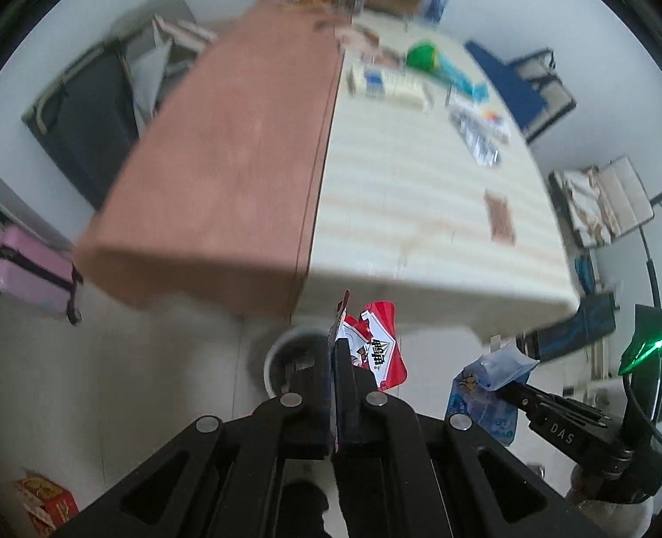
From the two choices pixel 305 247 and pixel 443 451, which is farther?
pixel 305 247

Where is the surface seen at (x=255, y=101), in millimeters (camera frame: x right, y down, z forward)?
(-119, -265, 355)

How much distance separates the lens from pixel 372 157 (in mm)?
349

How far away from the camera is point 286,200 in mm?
304

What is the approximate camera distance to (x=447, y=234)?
1.076 ft

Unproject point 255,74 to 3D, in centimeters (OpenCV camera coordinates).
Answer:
(-13.6, -35.4, 38.3)

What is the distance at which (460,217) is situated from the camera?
0.34 meters

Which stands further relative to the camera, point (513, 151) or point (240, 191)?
point (513, 151)

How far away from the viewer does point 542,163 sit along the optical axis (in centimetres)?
134.6

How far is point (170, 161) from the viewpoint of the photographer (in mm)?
297

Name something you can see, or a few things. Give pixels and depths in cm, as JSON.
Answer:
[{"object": "medicine box", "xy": [389, 85], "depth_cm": 42.8}, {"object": "green bag", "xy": [424, 57], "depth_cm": 43.8}, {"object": "white trash bin", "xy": [284, 355], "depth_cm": 71.6}, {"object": "brown card", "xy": [501, 219], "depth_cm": 36.0}, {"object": "table", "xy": [415, 206], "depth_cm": 33.3}, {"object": "brown runner", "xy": [222, 162], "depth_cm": 30.8}]

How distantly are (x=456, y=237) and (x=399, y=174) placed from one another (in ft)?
0.38

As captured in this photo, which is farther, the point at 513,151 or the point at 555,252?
the point at 513,151

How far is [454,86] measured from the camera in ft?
1.48

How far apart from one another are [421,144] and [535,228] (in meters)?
0.25

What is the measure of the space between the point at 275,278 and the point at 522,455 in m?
1.57

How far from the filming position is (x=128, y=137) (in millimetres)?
768

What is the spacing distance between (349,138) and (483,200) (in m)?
0.23
